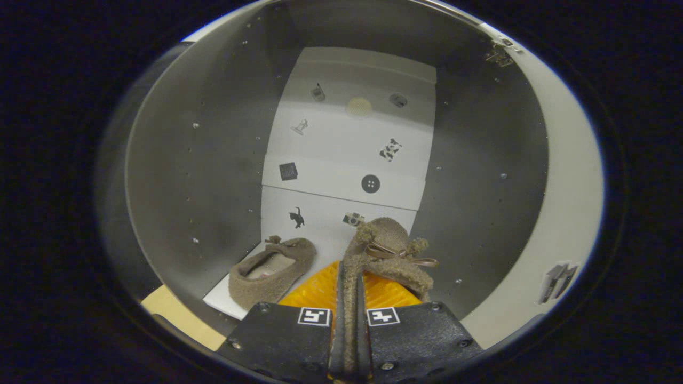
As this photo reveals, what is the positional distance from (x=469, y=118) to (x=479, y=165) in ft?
0.336

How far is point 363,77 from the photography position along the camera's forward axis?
0.312 m

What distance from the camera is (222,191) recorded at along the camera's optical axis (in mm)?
207

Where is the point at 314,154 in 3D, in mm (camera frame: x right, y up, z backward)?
(-67, 94, -349)

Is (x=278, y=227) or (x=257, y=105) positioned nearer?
(x=257, y=105)

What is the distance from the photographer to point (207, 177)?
170 millimetres

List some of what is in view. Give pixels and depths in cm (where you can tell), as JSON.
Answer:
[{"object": "held shoe", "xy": [392, 250]}, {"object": "shoe cabinet", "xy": [176, 176]}, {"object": "cabinet door", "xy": [566, 213]}, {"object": "white back panel", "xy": [346, 143], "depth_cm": 34.5}, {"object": "hinge", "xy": [499, 54]}]

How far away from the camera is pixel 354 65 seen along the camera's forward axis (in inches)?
11.93

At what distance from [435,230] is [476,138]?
19.6 cm

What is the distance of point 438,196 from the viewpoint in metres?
0.292

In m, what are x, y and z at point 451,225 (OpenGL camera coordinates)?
(0.167, -0.058, -0.233)

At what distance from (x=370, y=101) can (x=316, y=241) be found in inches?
15.12

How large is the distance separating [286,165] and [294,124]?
0.105 m

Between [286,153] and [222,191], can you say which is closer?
[222,191]

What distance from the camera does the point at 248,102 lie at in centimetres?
20.2

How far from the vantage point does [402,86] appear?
31.5 cm

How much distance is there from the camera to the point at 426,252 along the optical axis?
11.21 inches
